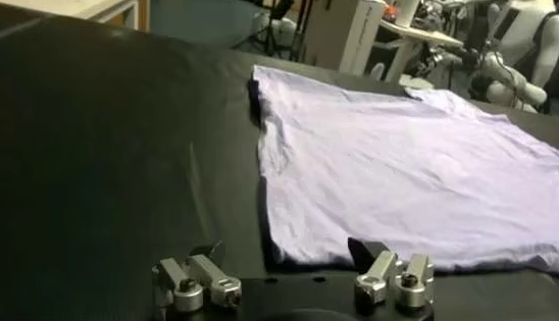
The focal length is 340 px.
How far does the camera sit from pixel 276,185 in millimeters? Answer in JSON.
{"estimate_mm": 328}
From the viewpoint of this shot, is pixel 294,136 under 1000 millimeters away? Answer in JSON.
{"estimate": true}
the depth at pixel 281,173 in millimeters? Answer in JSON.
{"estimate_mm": 347}
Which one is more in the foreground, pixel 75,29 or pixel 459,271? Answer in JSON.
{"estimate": "pixel 459,271"}
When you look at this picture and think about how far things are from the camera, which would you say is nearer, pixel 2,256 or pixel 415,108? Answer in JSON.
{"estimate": "pixel 2,256"}
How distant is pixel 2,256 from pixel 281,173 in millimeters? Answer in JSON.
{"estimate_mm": 231}
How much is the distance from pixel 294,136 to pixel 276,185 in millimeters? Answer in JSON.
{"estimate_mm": 106}
